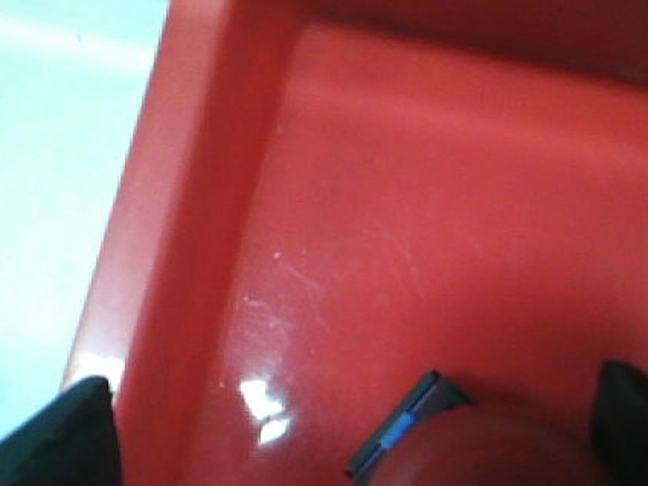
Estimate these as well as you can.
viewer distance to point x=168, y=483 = 170mm.
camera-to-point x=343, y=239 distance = 185mm.
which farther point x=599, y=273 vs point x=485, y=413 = Point x=599, y=273.
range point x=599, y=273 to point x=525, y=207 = 24mm.
